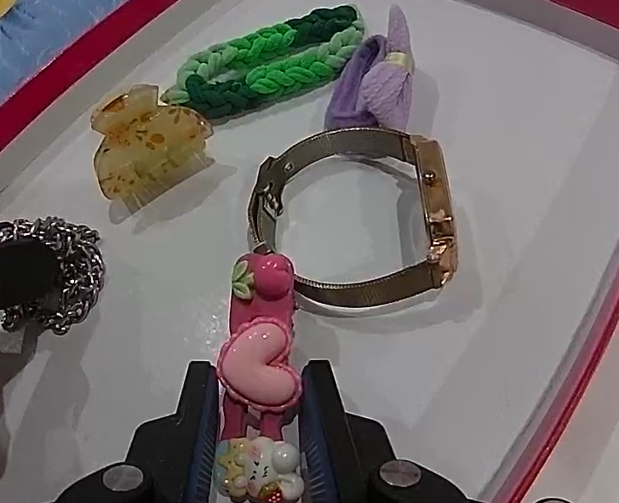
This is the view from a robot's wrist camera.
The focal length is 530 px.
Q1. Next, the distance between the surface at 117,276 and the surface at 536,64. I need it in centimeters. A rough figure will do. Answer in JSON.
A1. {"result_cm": 17}

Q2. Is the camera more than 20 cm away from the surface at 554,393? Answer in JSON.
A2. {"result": false}

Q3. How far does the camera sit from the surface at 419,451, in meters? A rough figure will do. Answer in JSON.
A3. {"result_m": 0.12}

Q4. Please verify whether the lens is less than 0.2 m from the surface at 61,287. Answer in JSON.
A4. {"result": true}

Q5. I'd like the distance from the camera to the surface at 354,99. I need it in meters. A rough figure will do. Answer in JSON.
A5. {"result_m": 0.17}

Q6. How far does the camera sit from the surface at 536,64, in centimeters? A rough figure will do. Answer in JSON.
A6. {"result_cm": 18}

